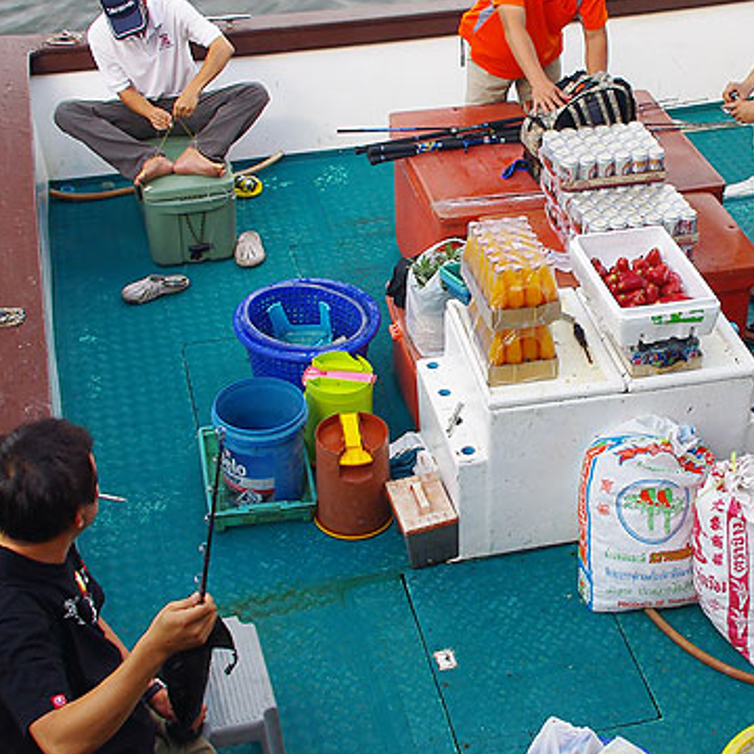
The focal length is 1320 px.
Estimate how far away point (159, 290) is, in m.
5.986
